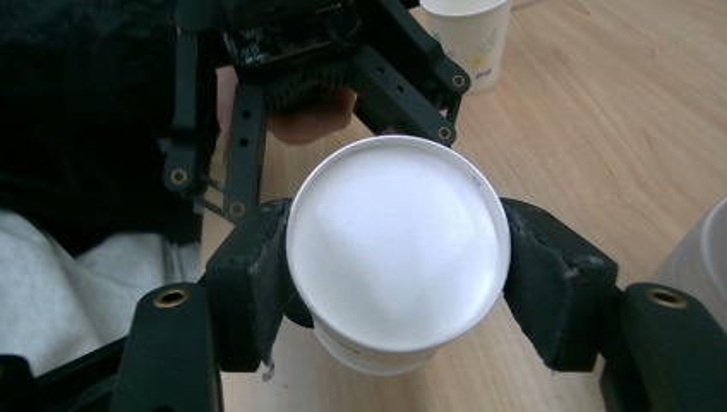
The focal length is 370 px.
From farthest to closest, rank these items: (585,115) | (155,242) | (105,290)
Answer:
(155,242) > (585,115) > (105,290)

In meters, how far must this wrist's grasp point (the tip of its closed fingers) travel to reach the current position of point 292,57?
0.07

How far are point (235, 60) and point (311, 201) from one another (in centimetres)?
7.2

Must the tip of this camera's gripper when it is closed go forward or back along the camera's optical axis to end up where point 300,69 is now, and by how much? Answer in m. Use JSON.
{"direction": "forward", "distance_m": 0.030}

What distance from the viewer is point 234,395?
0.23 meters

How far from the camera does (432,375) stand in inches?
8.28

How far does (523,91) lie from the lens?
1.058ft

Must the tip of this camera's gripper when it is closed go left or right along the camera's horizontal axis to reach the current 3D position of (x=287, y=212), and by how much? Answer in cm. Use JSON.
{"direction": "left", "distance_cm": 2.8}

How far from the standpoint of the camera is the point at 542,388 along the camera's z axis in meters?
0.19

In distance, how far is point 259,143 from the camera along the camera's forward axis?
13.5 centimetres

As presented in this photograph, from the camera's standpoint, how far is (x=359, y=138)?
0.34m

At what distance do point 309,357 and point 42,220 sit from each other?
236mm

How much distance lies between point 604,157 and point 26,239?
405 mm

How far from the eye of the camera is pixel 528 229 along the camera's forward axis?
0.08 m

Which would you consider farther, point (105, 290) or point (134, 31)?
point (105, 290)

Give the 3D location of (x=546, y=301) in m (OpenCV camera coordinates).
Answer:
(0.038, 0.020, 0.076)

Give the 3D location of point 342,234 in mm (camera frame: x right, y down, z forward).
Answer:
(-5, 7, 88)

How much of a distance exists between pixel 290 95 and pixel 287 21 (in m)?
0.03

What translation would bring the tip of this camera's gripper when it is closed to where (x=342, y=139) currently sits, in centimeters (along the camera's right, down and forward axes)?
(-2.8, -6.7, 22.9)

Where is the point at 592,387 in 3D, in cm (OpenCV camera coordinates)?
(11.7, 9.3, 18.9)

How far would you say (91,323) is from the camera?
232 millimetres

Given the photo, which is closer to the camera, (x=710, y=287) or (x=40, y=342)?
(x=710, y=287)

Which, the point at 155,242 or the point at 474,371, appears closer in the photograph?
the point at 474,371

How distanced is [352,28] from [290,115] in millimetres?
53

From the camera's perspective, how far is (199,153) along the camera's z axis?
0.13m

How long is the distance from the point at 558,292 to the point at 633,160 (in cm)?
24.4

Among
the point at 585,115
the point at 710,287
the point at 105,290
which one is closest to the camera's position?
the point at 710,287
